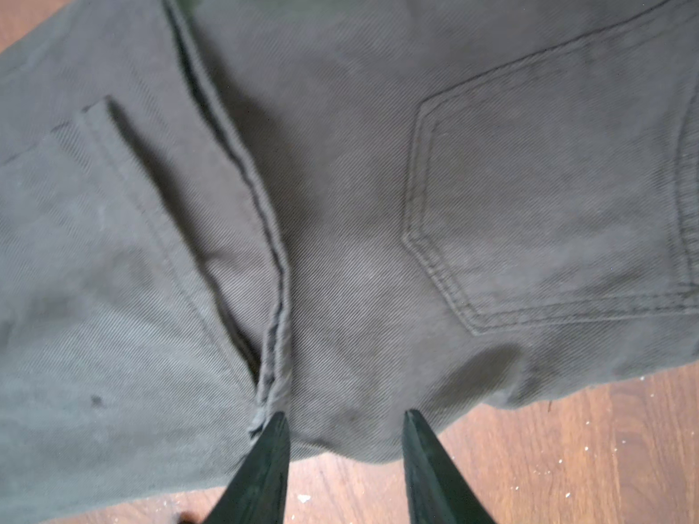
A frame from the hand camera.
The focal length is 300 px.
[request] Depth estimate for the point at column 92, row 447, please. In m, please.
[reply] 0.199 m
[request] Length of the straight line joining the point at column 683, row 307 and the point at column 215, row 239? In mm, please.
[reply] 231 mm
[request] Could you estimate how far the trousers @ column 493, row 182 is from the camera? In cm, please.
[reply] 14.3 cm
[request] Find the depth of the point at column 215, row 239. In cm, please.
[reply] 16.0 cm
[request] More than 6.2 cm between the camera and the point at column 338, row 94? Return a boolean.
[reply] true
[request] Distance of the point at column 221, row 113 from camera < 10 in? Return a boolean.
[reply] true
